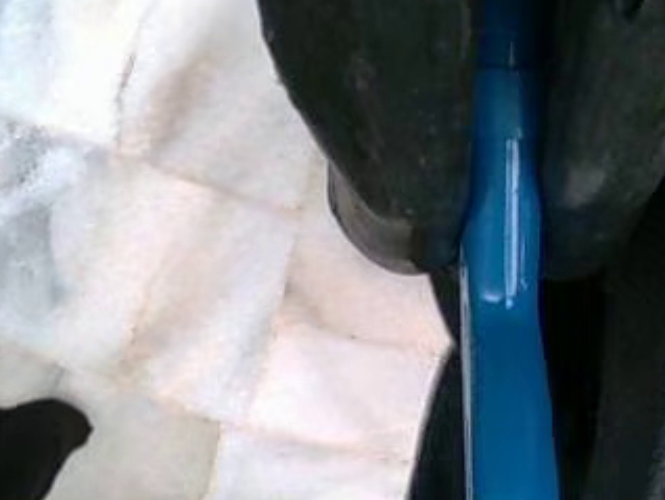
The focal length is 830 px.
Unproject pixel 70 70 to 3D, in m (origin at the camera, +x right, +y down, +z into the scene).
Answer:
(-0.256, -0.175, 0.878)

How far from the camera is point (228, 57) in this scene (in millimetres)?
840

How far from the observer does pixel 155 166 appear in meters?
0.889

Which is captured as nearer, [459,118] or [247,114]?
[459,118]

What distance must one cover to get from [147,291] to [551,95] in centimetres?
89.3

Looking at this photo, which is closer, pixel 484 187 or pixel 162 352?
pixel 484 187

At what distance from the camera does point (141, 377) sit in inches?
38.18

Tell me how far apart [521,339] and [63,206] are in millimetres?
898

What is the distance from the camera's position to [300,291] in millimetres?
898

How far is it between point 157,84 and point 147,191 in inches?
4.31

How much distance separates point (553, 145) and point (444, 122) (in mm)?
12

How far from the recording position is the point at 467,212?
0.076 m

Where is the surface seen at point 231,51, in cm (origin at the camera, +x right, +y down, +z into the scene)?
(-9.5, -18.8, 83.7)

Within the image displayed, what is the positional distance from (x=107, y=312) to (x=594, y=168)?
0.926 metres

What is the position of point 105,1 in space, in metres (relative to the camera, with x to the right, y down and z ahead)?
(-0.213, -0.234, 0.849)

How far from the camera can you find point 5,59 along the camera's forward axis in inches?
34.97

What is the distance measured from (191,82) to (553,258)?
2.646 feet

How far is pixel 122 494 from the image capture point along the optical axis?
1.029m

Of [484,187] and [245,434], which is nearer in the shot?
[484,187]

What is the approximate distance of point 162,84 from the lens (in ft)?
2.828

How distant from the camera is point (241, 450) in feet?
3.200
